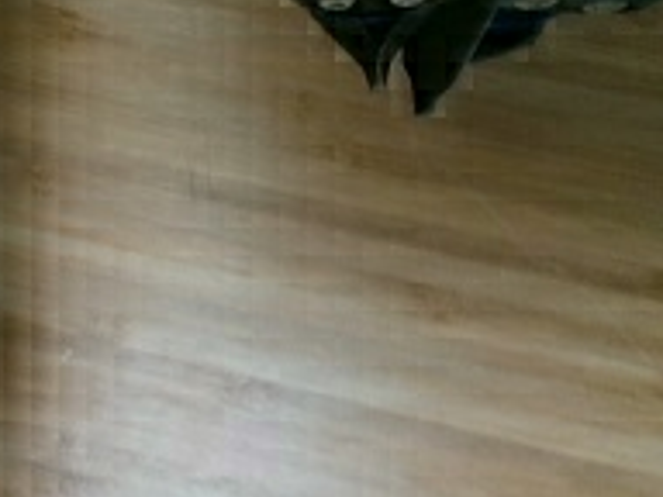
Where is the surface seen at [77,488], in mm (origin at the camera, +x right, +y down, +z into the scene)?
(-56, 53, 229)

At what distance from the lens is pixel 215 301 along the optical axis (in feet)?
0.773

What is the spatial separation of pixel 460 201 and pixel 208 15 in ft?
0.235

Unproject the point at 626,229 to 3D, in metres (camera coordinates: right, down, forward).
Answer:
(0.063, -0.004, 0.240)

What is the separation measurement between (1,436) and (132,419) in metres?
0.030

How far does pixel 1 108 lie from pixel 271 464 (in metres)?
0.102

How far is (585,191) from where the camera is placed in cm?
24.1

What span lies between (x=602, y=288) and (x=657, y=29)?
0.059m

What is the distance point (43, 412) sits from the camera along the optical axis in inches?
9.10

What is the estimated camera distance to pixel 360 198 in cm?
24.0

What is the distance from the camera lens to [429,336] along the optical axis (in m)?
0.236

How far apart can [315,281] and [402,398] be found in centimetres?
3.2

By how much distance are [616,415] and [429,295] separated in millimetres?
46

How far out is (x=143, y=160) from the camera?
24.0 cm

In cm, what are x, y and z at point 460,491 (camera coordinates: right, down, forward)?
(2.7, 5.2, 23.1)

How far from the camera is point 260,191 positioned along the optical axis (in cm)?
24.0

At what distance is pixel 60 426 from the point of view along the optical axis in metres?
0.231

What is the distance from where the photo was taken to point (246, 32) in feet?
0.804
